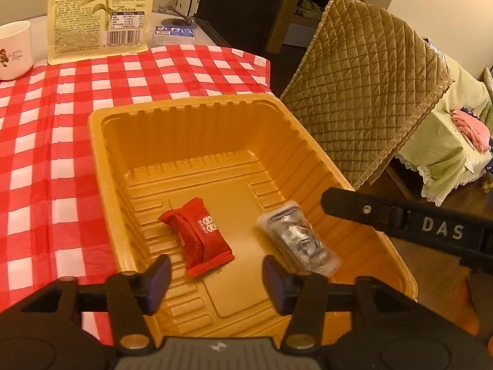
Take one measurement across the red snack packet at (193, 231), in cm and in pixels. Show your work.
True size ≈ 6.1 cm
Edges: (180, 207), (213, 269)
Apparent size = √((213 - 180)² + (269 - 207)²) = 70 px
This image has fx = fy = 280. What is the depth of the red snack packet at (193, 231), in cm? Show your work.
Depth = focal length × true size / apparent size = 280 × 6.1 / 70 = 24.4 cm
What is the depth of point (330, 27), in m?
0.693
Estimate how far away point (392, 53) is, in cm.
57.1
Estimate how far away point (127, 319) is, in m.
0.069
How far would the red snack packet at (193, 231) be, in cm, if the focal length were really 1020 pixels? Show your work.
Depth = focal length × true size / apparent size = 1020 × 6.1 / 70 = 88.9 cm
